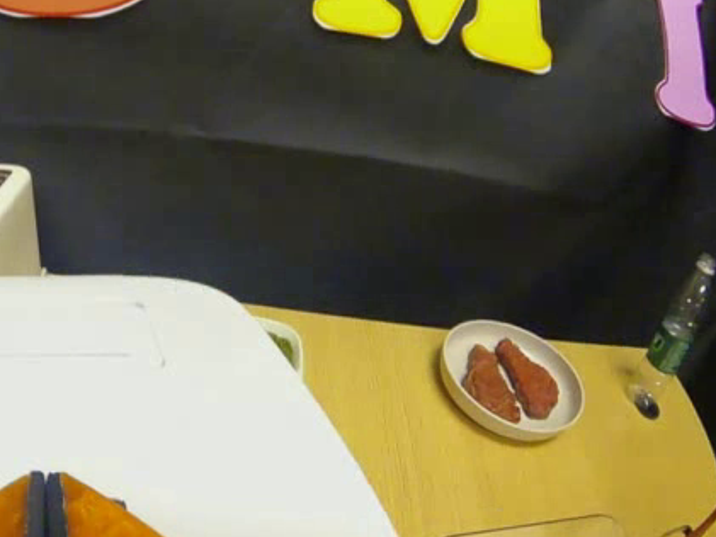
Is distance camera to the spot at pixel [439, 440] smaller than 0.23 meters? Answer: No
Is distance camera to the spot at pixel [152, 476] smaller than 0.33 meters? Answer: Yes
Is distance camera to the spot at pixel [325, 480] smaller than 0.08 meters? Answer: No
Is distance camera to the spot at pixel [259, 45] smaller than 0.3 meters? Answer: No
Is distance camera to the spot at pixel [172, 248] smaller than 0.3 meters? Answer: No
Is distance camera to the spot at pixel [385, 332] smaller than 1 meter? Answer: Yes
